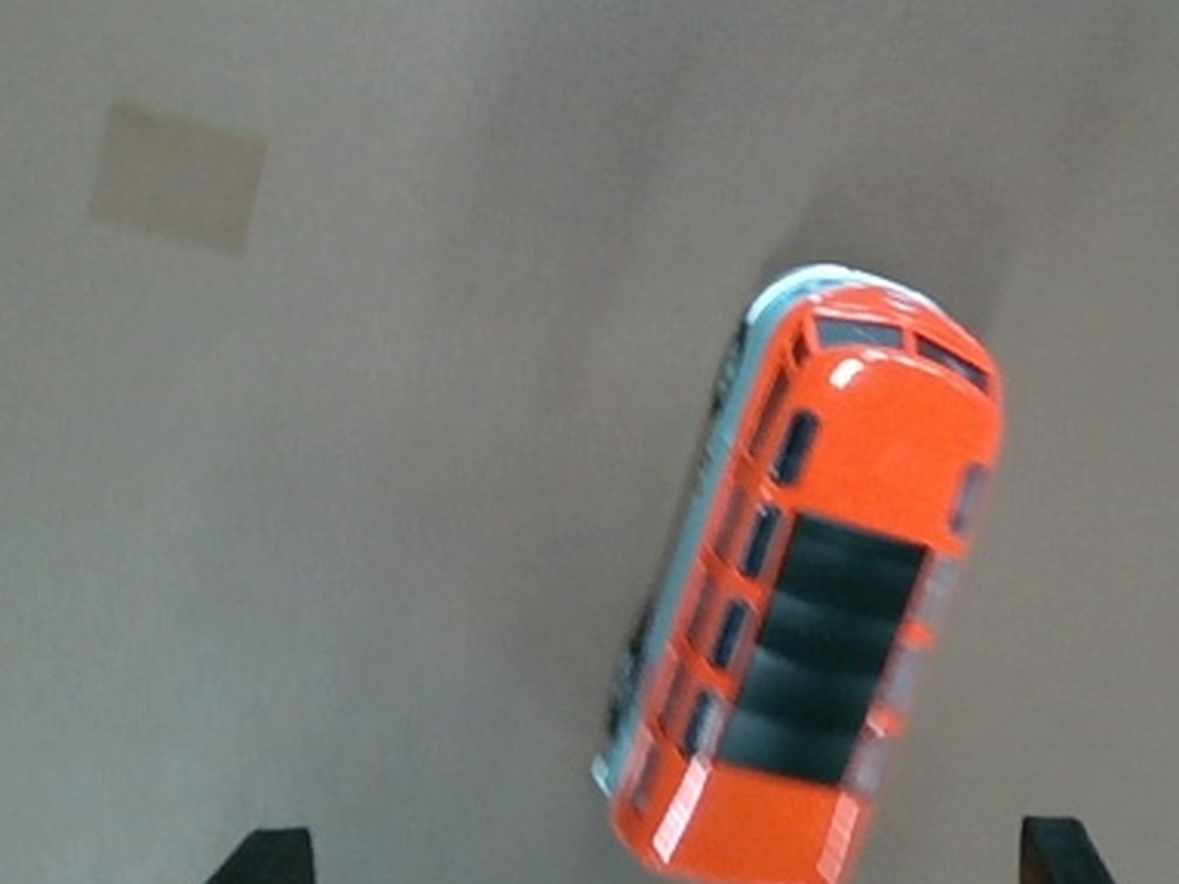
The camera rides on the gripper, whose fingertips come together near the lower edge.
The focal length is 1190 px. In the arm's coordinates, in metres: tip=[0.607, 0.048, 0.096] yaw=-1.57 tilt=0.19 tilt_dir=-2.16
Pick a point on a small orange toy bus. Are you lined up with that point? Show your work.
Small orange toy bus: at (762, 682)
Spot straight below the gripper: (629, 590)
Gap right in the picture ≈ 0.021 m
Gap up in the picture ≈ -0.002 m
Picture right, in the arm's axes = (cos(yaw), sin(yaw)) = (cos(-1.57), sin(-1.57)) = (0.001, -1.000)
Picture up, in the arm's axes = (-sin(yaw), cos(yaw)) = (1.000, 0.001)
Move = gap right · picture right + gap up · picture up = 0.021 · (0.001, -1.000) + (-0.002) · (1.000, 0.001) = (-0.002, -0.021) m
Goal = tip + move = (0.607, 0.048) + (-0.002, -0.021) = (0.605, 0.027) m
Length of the move = √((-0.002)² + (-0.021)²) = 0.021 m
Lined up (within 0.02 m)? 0.021 ≥ 0.02, so no
